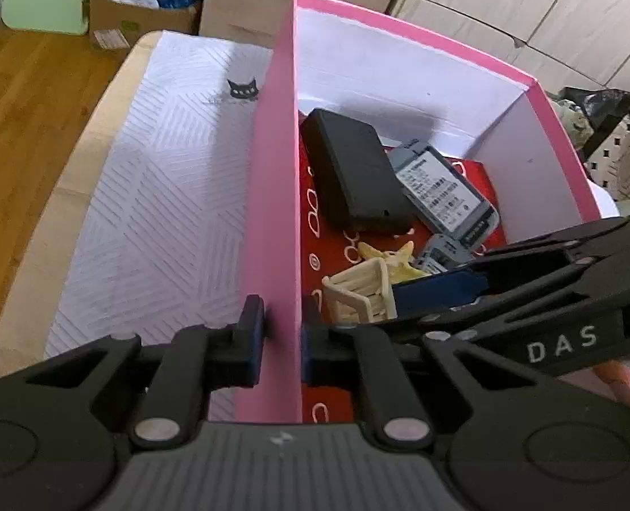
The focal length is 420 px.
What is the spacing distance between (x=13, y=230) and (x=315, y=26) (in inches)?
38.64

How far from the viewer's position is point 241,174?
278mm

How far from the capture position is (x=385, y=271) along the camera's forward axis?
8.72 inches

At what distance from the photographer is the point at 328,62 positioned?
276 millimetres

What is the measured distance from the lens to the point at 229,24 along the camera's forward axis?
0.984 metres

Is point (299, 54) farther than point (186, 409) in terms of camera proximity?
Yes

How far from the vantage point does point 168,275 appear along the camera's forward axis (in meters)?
0.231

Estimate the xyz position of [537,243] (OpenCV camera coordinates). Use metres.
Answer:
(0.115, -0.004, 0.199)

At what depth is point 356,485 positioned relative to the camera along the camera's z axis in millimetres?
52

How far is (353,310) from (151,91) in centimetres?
21.8

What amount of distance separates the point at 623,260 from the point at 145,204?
0.812 feet

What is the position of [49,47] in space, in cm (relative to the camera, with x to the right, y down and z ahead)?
(-91.8, -70.8, 113.4)

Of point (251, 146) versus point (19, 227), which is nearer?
point (251, 146)

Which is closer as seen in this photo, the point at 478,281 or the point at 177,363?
the point at 177,363

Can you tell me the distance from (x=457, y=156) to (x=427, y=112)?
2.48 inches

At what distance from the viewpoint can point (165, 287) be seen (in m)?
0.227

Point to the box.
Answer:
(271, 209)

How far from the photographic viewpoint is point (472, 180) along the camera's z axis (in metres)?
0.334
